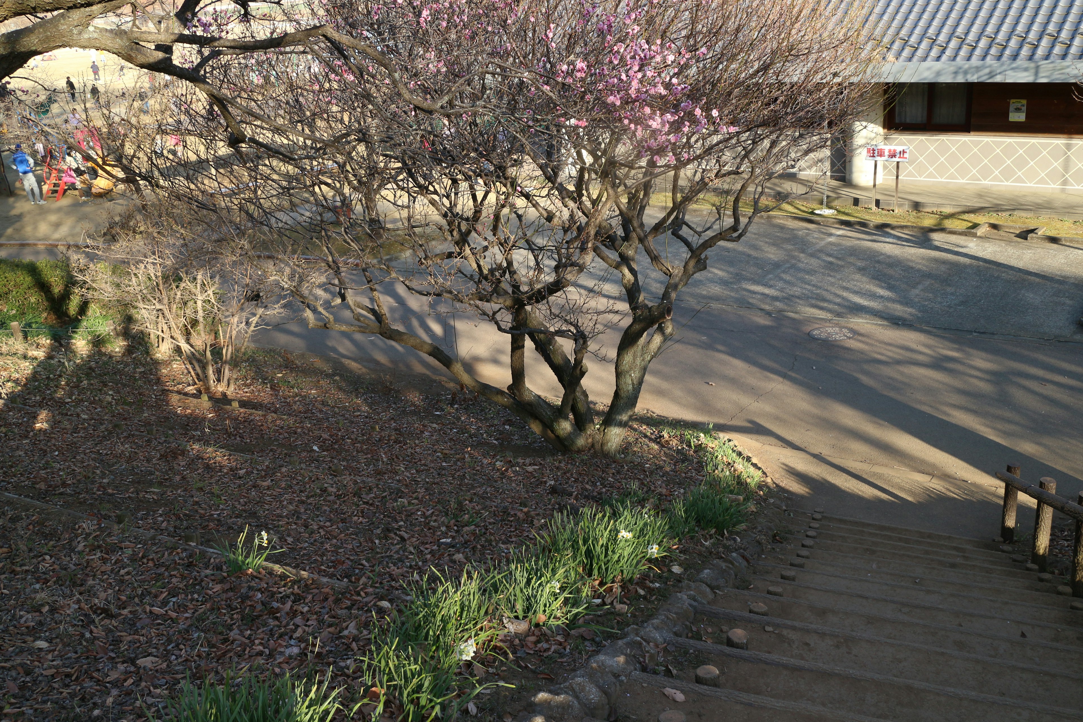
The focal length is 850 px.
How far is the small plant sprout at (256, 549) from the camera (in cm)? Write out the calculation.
Endpoints: (229, 568), (267, 535)
Physical size: about 30.8 cm
Size in the image = sqrt((267 - 229)^2 + (568 - 535)^2) = 50 px
Distance from the camera = focal length * physical size / size in the image = 850 * 30.8 / 50 = 523.6 cm
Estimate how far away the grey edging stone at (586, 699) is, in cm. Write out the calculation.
Endpoints: (573, 678), (606, 718)
Physical size: about 21.7 cm
Size in the image = sqrt((606 - 573)^2 + (718 - 678)^2) = 52 px
Distance from the camera = focal length * physical size / size in the image = 850 * 21.7 / 52 = 354.7 cm
